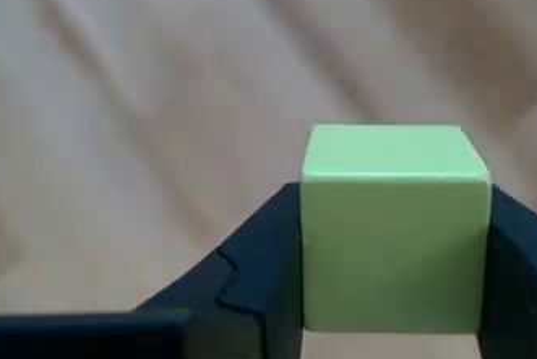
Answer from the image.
The true width of the yellow-green cube at (x=395, y=184) is 0.030 m.
